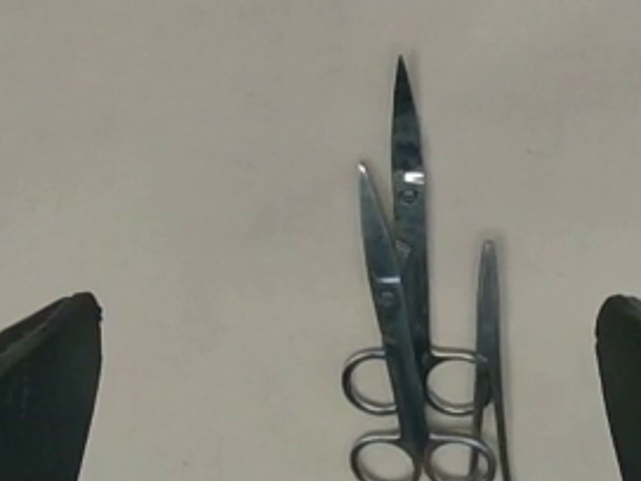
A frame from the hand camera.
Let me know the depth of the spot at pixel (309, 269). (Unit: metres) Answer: The camera is 0.306 metres from the spot at pixel (309, 269).
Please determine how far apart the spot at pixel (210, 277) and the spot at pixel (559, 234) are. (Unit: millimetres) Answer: Estimated: 115 millimetres.
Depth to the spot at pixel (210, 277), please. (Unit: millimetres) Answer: It's 313 millimetres away.
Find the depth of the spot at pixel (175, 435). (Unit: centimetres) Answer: It's roughly 35.5 centimetres from the lens.
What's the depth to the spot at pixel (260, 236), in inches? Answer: About 11.9 inches.
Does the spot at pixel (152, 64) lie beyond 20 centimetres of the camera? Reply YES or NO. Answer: YES
